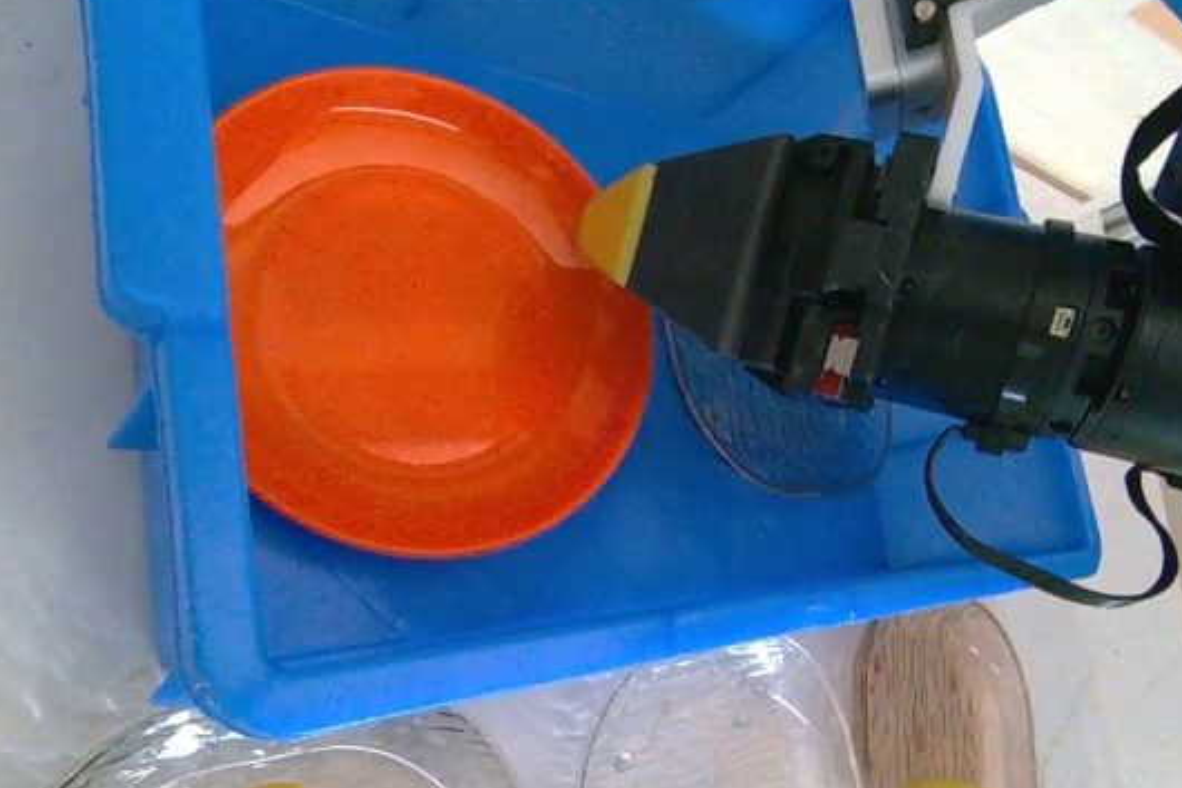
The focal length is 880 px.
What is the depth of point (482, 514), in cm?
26.9
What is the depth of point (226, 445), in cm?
15.6
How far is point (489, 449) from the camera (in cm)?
28.1
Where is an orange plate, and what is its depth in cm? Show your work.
Location: (411, 327)
Endpoints: (421, 74), (458, 557)
Size in pixels = sqrt((458 - 421)^2 + (557 - 74)^2) = 484 px
Physical size ≈ 14.8 cm
Depth = focal length * physical size / size in pixels = 880 * 14.8 / 484 = 26.9 cm
